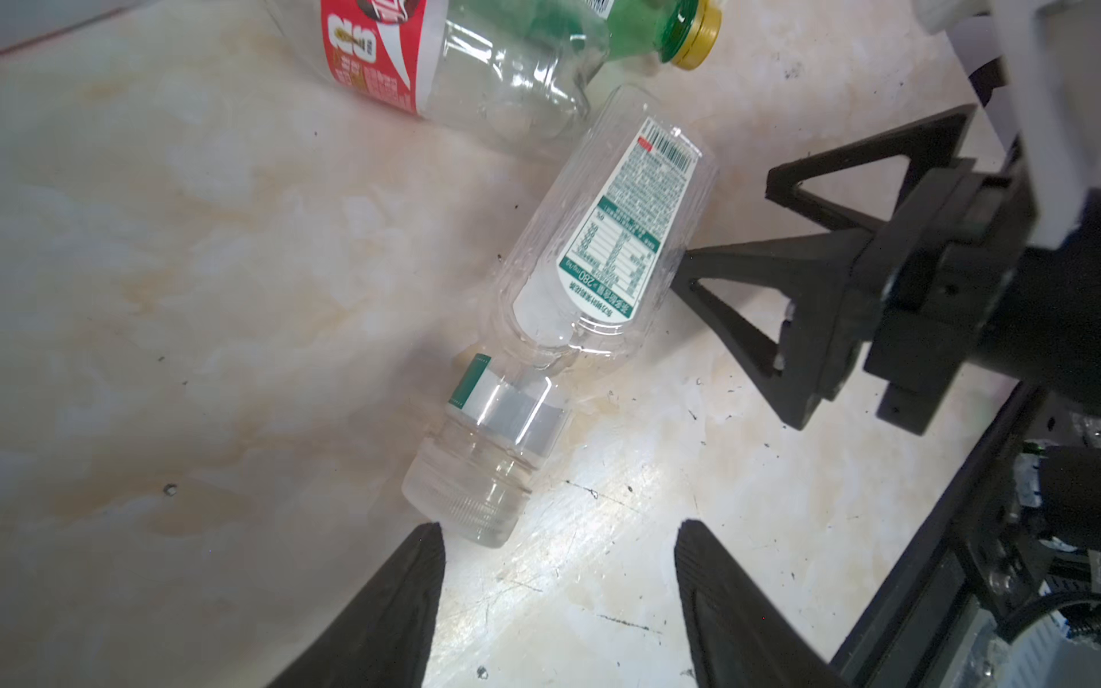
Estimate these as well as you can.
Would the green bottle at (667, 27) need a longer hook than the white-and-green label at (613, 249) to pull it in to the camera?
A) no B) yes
B)
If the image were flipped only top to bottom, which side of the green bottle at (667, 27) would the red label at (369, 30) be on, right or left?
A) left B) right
A)
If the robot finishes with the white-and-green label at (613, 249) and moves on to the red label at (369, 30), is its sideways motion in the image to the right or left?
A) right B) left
B)
